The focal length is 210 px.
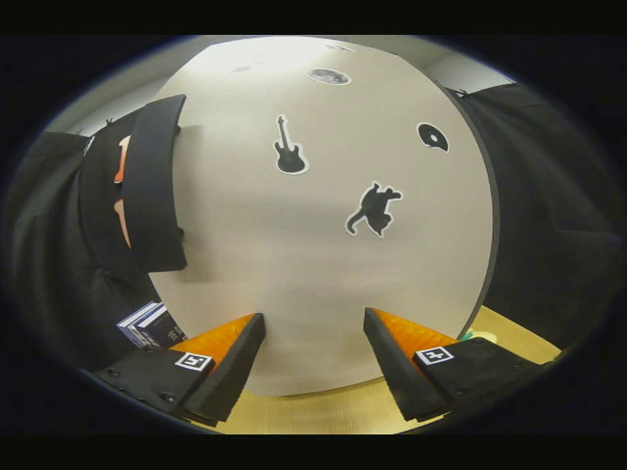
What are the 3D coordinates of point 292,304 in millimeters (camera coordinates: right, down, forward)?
(-15, 60, 152)

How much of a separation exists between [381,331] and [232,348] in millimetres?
85

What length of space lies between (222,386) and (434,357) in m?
0.09

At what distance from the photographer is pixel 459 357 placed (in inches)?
2.42

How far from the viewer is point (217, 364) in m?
0.07

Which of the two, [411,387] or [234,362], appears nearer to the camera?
[411,387]

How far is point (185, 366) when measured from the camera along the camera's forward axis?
2.34 inches

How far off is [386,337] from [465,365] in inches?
2.10

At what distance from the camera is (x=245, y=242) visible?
13.5cm

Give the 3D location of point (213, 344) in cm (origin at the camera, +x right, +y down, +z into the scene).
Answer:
(-5.4, 6.7, 9.1)

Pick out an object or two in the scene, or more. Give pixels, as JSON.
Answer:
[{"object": "long black bar handle", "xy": [152, 183]}, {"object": "yellow wooden table", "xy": [312, 411]}]

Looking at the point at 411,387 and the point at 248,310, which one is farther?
the point at 248,310

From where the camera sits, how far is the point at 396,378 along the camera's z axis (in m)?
0.07

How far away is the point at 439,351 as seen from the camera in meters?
0.07

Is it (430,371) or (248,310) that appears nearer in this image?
(430,371)

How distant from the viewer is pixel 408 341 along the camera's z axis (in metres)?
0.09

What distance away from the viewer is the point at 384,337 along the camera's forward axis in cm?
10.3

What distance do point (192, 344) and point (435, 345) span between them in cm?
12.9
